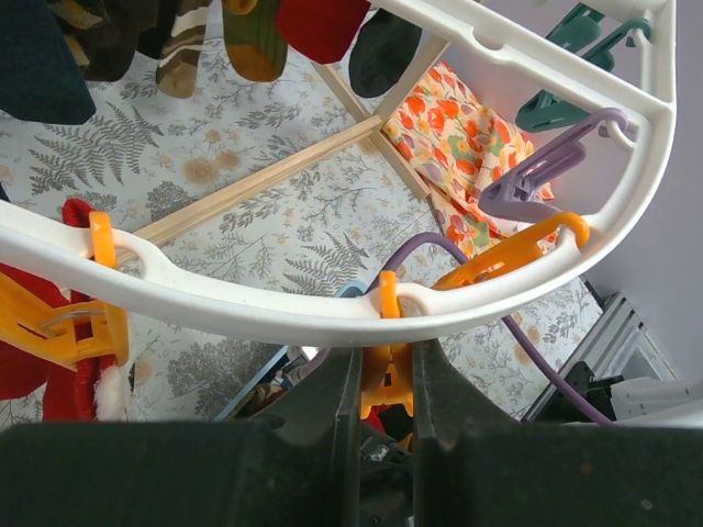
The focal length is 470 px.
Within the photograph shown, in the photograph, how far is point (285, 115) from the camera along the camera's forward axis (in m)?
0.691

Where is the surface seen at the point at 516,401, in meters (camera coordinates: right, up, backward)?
(0.245, -0.204, -0.674)

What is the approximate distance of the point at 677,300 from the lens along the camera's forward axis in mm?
804

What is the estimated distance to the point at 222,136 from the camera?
635 mm

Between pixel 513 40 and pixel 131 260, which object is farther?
pixel 513 40

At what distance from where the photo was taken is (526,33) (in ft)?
0.498

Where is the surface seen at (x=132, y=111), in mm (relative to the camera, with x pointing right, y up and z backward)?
(-262, 183, -595)

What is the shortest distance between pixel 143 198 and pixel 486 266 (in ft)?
1.670

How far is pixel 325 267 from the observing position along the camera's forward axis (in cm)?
62.6

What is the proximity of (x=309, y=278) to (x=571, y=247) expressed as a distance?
496 millimetres

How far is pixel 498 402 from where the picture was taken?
0.659 metres

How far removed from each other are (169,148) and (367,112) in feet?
0.983

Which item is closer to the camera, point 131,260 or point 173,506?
point 173,506

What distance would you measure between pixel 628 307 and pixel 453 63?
1.938ft

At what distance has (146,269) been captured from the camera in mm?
99

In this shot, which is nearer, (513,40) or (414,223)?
(513,40)

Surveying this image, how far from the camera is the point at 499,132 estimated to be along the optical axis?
0.800 metres
